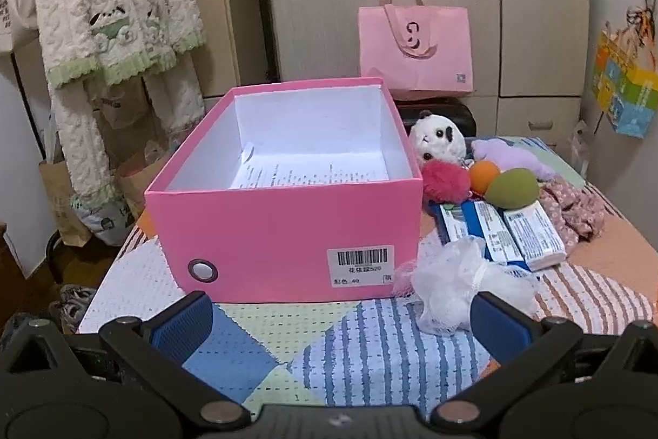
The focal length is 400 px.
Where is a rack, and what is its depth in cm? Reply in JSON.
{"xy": [21, 88], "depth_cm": 109.0}
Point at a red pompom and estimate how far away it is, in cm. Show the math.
Pixel: (443, 180)
Opposite edges: (447, 161), (447, 203)
Size in pixels = 203 - 161 = 42 px
Real size ≈ 4.1 cm
Depth = focal length × real size / size in pixels = 400 × 4.1 / 42 = 39.0 cm
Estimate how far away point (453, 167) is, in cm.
38.9
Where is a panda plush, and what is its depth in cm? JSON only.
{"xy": [438, 135], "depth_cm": 45.8}
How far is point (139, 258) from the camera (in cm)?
39.0
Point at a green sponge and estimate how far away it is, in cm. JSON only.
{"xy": [514, 188], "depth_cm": 36.5}
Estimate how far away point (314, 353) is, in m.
0.272
